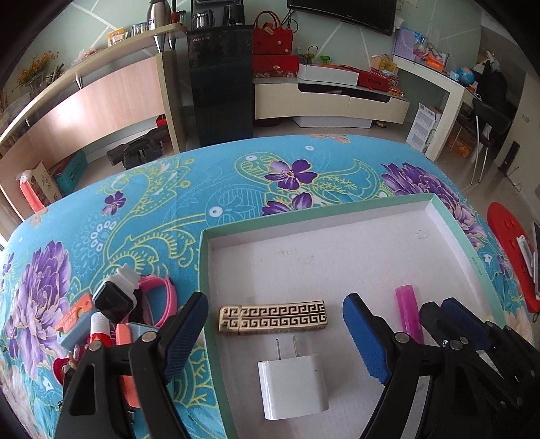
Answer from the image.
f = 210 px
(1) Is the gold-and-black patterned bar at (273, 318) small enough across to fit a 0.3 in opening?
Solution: No
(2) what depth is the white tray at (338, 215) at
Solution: About 7.9 in
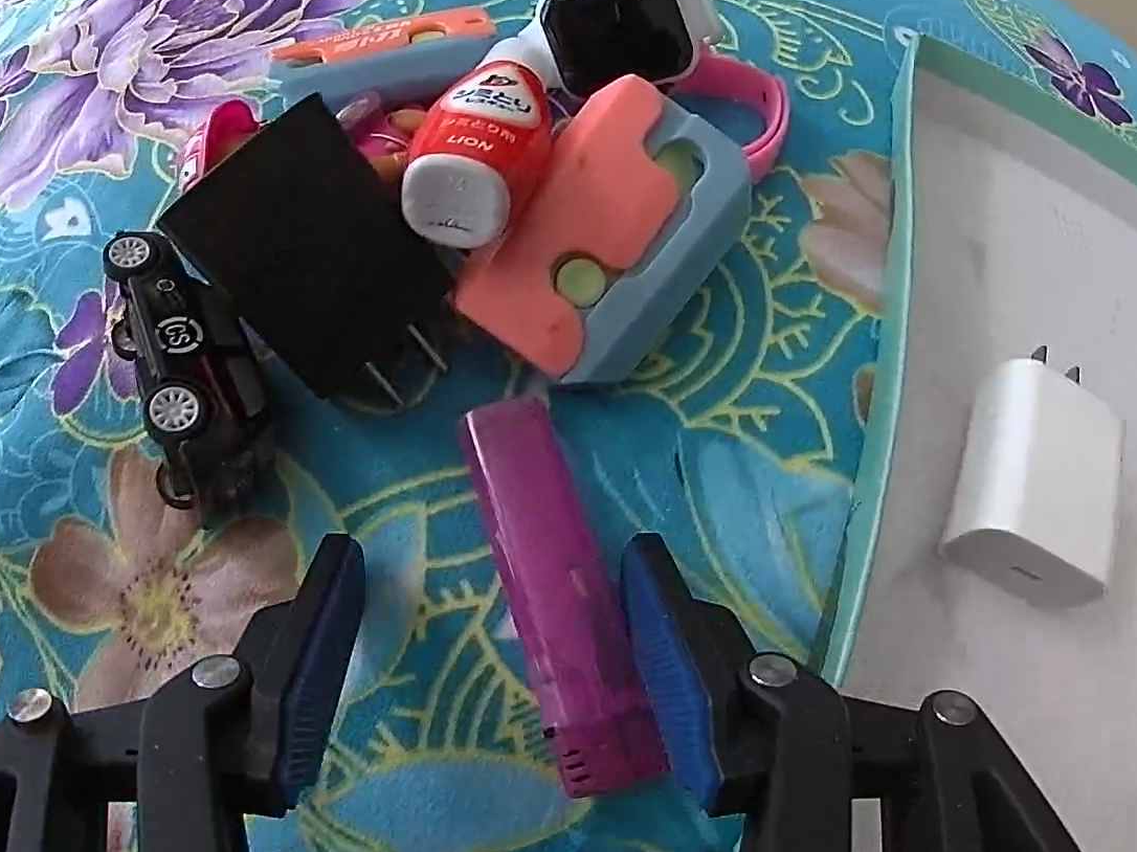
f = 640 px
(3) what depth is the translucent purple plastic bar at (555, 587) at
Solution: About 4.4 in
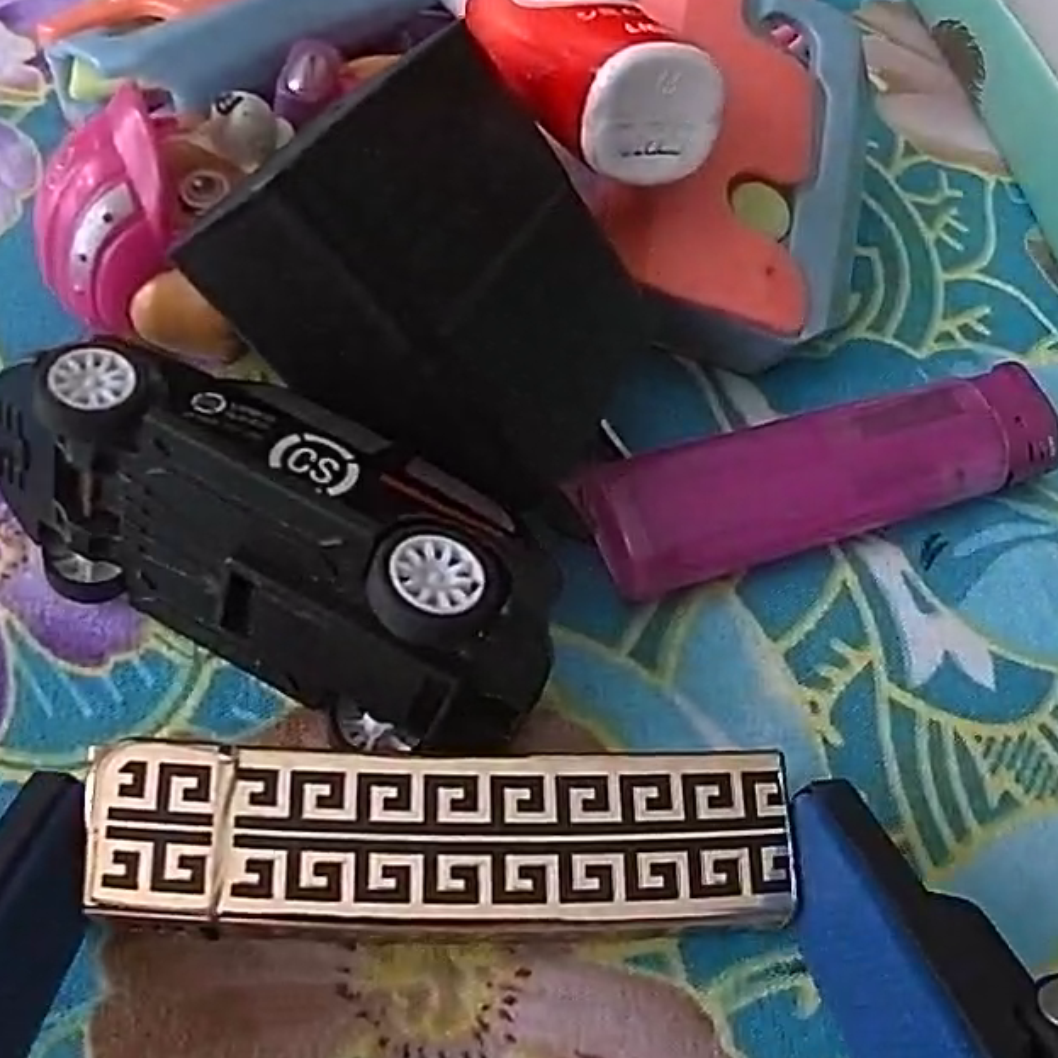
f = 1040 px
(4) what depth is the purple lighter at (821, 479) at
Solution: About 5.5 in
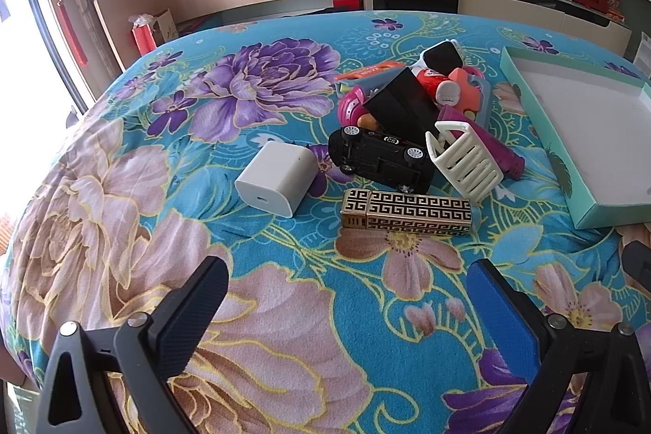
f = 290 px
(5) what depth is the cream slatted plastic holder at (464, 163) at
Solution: About 6.3 in
